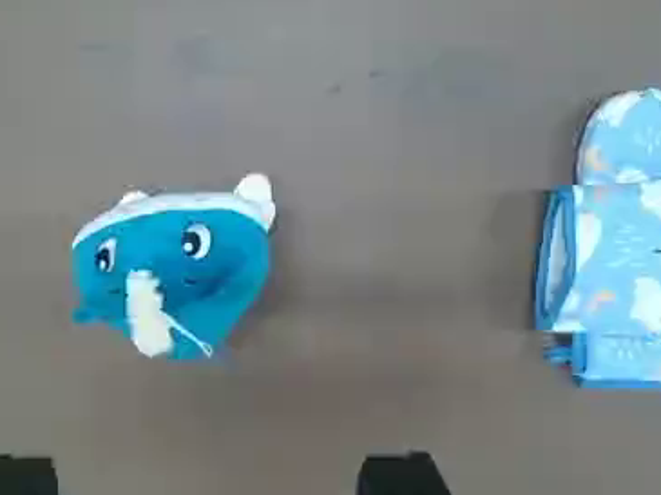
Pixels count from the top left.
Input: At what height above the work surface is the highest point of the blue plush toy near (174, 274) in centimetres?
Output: ~19.4 cm
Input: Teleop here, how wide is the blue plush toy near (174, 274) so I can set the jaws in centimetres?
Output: ~13.3 cm
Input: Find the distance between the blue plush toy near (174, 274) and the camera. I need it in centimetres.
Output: ~44.8 cm
